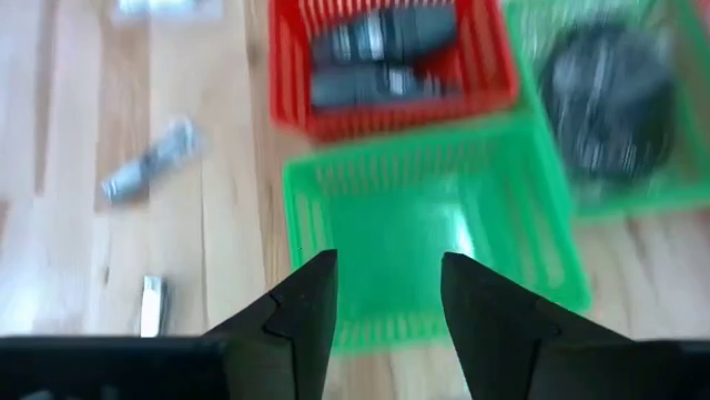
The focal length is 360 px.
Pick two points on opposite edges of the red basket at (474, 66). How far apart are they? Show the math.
Actual size ≈ 15.3 cm
Edge pixels: (270, 71), (515, 71)
Size in the image = 515 - 270 = 245 px
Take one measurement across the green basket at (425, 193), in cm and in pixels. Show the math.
Actual size ≈ 15.2 cm
Edge pixels: (292, 261), (564, 207)
Size in the image = √((564 - 292)² + (261 - 207)²) = 277 px
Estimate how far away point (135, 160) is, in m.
0.289
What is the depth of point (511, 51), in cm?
22.1
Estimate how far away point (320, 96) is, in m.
0.243
